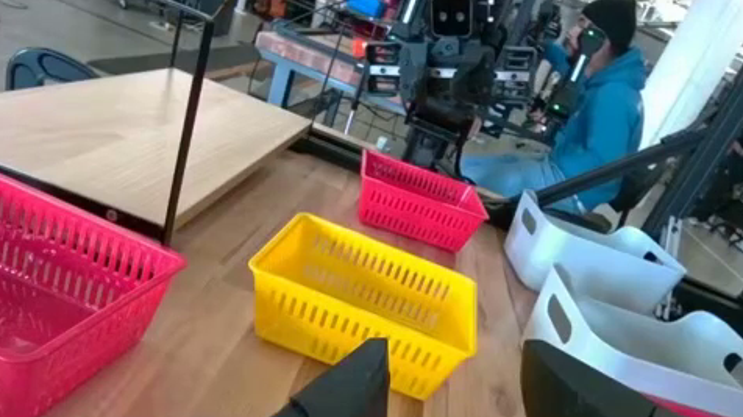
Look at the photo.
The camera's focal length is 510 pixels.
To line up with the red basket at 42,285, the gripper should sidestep left.
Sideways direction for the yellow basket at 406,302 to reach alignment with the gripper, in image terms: right.
